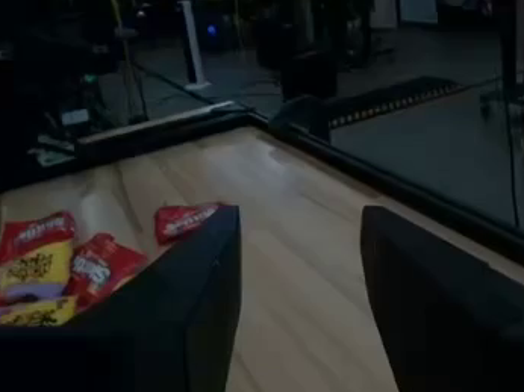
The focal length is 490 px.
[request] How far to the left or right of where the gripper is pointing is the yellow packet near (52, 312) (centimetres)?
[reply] left by 17.6 centimetres
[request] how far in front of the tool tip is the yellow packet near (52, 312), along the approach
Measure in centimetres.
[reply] 22.0 centimetres
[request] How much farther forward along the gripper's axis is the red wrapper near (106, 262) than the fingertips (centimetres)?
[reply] 27.6 centimetres
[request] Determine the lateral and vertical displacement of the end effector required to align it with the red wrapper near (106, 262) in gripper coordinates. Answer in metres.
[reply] left by 0.148 metres; down by 0.199 metres
